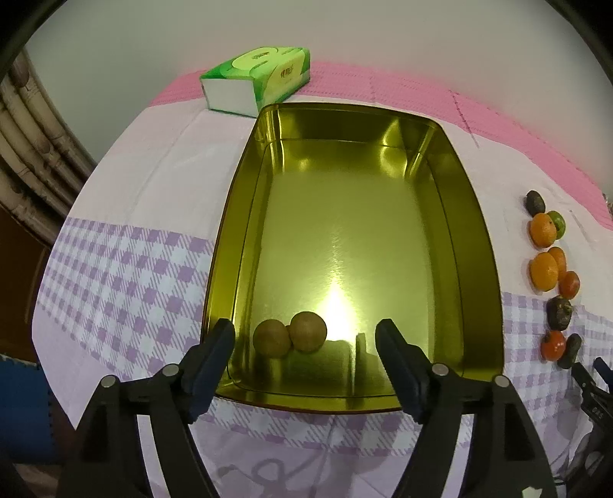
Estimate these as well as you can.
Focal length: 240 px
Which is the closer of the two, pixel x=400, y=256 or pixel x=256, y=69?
Pixel x=400, y=256 is closer.
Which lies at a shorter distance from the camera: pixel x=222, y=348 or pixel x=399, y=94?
Pixel x=222, y=348 is nearer the lens.
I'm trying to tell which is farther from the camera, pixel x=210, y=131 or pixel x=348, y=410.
Pixel x=210, y=131, by depth.
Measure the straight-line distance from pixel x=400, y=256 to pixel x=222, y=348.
I'd say 14.4cm.
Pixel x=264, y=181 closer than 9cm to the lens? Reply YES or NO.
NO
